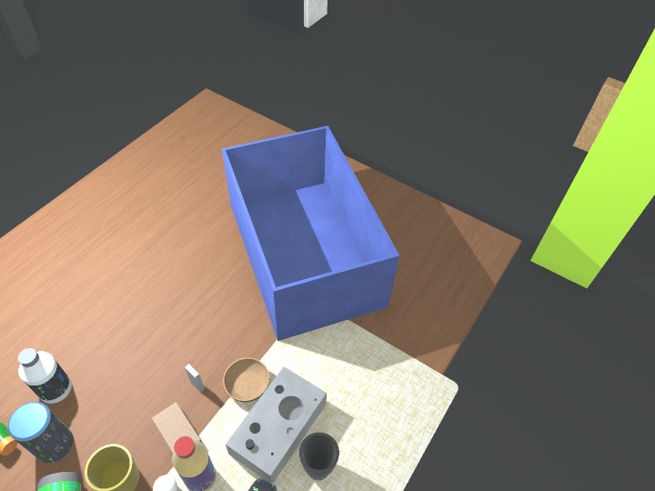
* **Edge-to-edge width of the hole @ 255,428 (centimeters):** 2
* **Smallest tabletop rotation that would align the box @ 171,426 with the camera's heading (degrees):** 40
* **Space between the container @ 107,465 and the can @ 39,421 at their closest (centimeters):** 7
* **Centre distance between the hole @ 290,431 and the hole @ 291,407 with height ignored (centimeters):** 4
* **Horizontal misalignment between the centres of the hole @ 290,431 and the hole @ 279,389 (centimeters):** 8
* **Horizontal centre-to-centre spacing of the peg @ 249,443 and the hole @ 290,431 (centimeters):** 7
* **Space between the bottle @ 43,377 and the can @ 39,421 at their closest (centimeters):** 5
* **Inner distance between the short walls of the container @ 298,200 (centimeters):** 38
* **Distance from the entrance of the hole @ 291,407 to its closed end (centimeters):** 2
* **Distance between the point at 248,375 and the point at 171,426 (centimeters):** 17
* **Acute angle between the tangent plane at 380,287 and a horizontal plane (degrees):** 90
